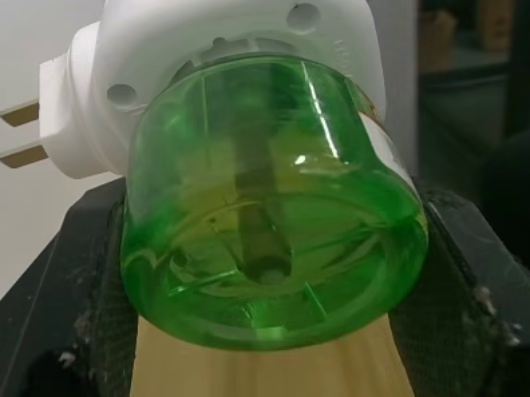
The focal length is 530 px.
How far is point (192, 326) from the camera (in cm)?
7.4
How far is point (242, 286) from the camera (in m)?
0.070
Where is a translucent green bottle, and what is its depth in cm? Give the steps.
Position in the image: (275, 234)
Edge pixels: (126, 202), (419, 202)
Apparent span = 419 − 126 = 293 px
Real span ≈ 3.9 cm
Depth = focal length × real span / apparent span = 530 × 3.9 / 293 = 7.1 cm
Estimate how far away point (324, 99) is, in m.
0.074
